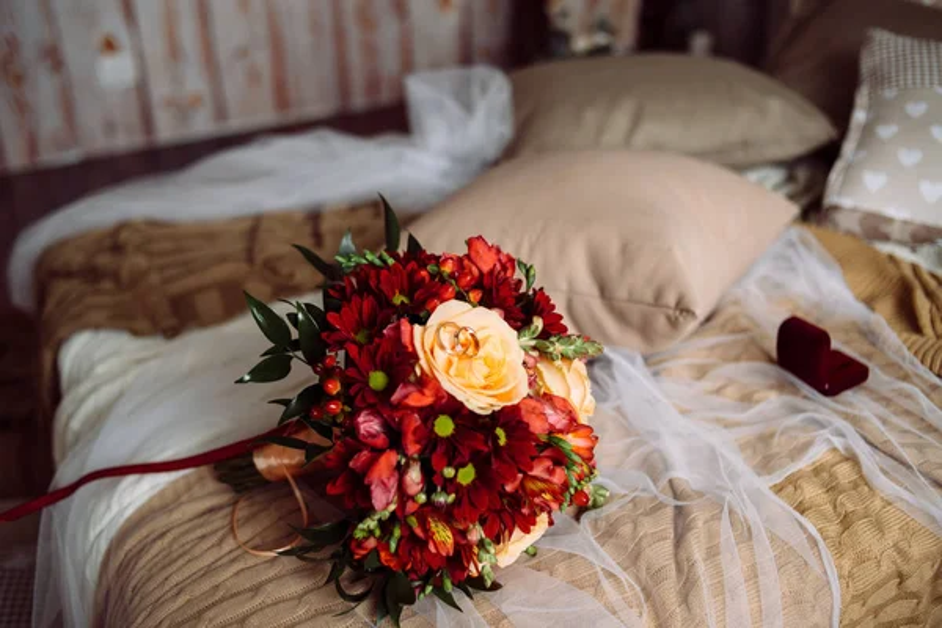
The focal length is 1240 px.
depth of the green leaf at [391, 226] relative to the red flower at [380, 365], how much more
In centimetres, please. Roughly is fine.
Roughly 21 centimetres farther from the camera.
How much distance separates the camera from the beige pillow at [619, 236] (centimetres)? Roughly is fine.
About 111 centimetres.
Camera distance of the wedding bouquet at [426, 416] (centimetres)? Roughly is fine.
Close to 80 centimetres.
